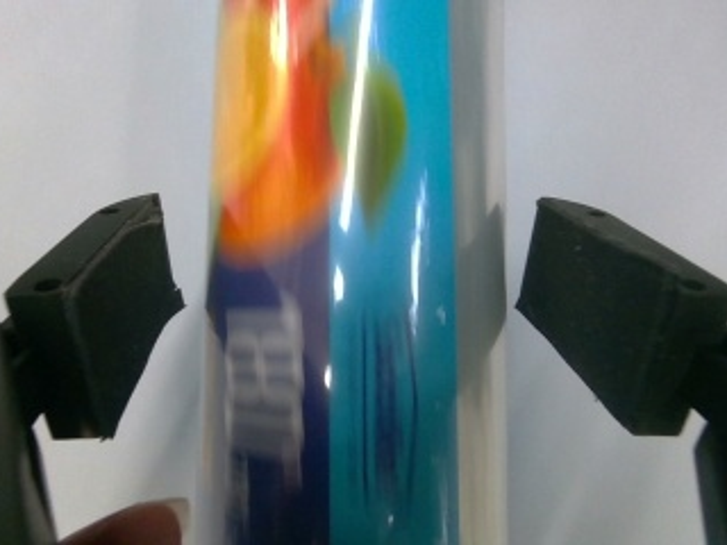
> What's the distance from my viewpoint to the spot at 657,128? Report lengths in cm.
14.7 cm
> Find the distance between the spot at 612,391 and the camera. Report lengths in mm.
88 mm
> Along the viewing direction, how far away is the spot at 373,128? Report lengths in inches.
2.9 in
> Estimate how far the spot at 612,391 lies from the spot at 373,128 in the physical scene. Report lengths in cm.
6.0 cm
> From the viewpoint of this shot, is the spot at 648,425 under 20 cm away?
yep
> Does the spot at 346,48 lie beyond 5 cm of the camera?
yep
